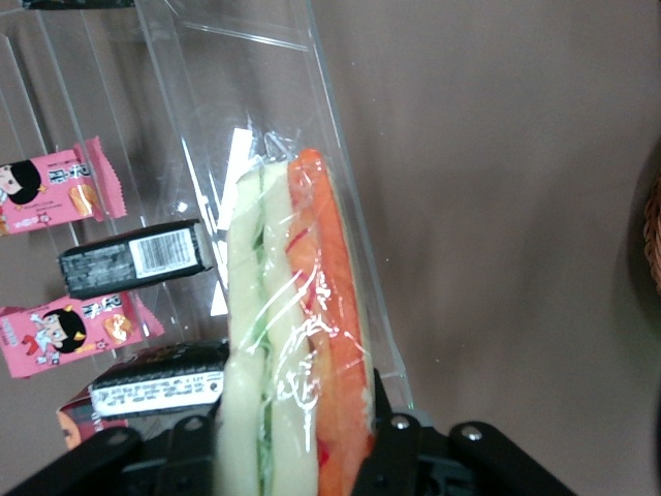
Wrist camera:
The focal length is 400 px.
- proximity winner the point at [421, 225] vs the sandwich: the sandwich
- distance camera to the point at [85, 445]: 0.097 meters
